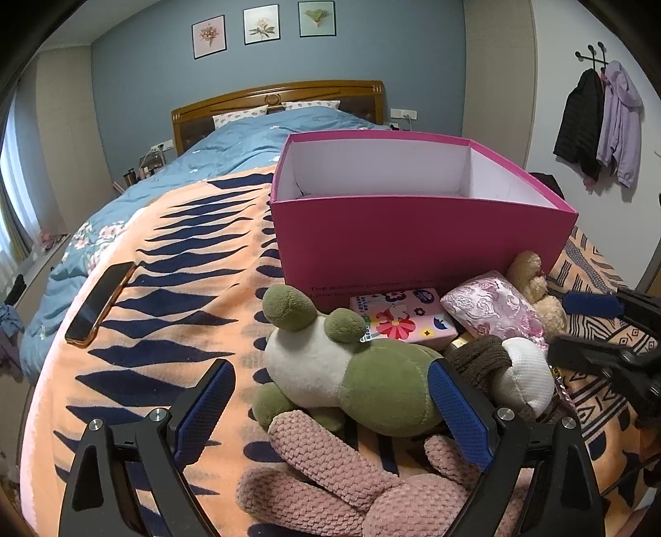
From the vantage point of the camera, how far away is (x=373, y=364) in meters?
0.127

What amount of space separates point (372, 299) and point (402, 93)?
233.8 centimetres

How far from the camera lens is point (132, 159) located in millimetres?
1659

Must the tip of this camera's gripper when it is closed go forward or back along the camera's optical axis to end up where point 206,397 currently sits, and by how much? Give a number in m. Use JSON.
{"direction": "back", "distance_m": 0.053}

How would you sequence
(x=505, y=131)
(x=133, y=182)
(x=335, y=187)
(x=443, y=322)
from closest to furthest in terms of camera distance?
(x=443, y=322), (x=335, y=187), (x=505, y=131), (x=133, y=182)

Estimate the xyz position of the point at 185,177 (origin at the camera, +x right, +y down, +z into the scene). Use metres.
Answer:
(-0.769, -0.596, 1.077)

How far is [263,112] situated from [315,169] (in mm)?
1766

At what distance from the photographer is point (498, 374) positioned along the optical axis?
0.104 metres

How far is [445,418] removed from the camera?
0.281 ft

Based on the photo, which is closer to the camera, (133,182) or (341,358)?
(341,358)

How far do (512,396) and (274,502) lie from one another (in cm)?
13.3

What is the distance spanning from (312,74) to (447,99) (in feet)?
4.048

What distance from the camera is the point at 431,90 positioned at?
1.626m

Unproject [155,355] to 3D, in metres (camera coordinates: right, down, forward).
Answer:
(-0.156, 0.057, 0.182)

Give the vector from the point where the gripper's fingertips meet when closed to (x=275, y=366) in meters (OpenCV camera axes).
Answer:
(-0.033, 0.010, 0.015)

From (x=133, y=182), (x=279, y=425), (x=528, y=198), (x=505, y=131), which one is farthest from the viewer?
(x=133, y=182)

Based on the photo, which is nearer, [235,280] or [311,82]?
[235,280]

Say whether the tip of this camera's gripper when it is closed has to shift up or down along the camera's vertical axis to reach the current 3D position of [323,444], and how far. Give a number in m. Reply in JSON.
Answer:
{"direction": "down", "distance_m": 0.045}

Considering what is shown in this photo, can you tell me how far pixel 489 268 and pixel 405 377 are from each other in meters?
0.146

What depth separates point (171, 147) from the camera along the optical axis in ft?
5.590

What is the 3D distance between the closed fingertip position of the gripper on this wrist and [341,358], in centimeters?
0.7

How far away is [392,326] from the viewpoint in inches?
6.91

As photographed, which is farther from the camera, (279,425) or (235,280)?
(235,280)

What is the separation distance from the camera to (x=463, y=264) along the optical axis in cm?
18.7

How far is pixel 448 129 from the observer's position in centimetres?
189.2

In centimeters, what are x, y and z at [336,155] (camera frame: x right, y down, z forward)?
(0.6, -19.7, 33.2)

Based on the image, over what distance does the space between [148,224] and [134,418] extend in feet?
1.267
